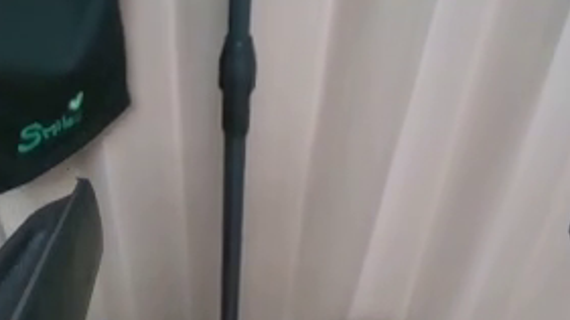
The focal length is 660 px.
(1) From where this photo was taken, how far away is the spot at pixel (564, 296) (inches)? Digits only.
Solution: 44.5
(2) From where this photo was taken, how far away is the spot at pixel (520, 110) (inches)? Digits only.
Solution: 35.0
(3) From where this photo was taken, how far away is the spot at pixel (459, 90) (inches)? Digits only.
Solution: 34.6
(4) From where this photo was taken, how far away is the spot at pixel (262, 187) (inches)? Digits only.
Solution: 40.7
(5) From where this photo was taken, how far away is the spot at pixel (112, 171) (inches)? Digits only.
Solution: 41.7
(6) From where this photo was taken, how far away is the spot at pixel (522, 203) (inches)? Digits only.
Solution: 39.2
